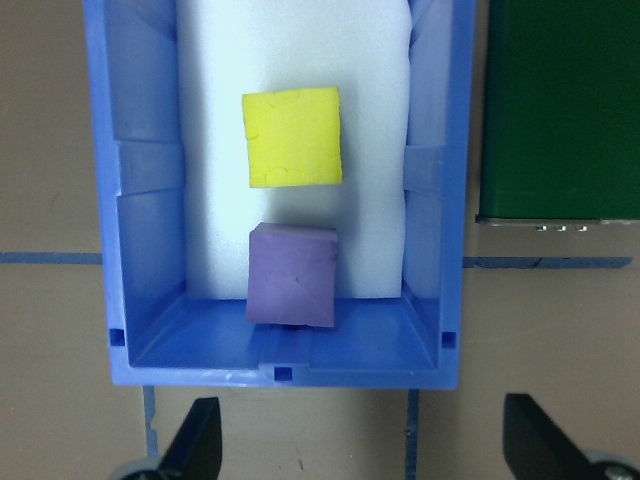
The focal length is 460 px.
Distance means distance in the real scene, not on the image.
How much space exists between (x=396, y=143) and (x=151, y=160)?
17.4 centimetres

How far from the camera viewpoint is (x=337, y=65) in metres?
0.339

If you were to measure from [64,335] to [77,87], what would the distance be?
0.215 meters

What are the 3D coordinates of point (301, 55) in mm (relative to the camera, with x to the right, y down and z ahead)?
(-17, -135, 338)

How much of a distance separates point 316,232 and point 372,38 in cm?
14.7

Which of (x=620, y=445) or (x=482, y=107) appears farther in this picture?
(x=620, y=445)

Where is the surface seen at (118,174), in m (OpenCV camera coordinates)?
(-0.113, -0.036, 0.255)

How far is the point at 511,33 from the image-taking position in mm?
300

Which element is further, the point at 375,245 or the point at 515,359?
the point at 515,359

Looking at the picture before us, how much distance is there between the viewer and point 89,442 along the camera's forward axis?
0.432 m

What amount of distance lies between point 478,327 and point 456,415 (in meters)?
0.086

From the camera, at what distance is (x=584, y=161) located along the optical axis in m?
0.310

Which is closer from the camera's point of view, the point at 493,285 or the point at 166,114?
the point at 166,114

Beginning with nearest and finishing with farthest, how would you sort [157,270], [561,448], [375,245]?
1. [561,448]
2. [157,270]
3. [375,245]

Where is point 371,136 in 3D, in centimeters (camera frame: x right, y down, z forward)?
(3.6, -7.8, 34.8)

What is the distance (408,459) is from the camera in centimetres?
43.0

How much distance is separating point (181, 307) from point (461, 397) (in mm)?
259

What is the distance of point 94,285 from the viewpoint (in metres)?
0.405

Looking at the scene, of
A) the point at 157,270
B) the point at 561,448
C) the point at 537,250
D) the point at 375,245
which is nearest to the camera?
the point at 561,448

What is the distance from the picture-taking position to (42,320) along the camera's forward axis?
0.411 metres

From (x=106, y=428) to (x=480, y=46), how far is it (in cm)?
45.4

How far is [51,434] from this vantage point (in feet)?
1.416

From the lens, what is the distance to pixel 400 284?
0.364 m
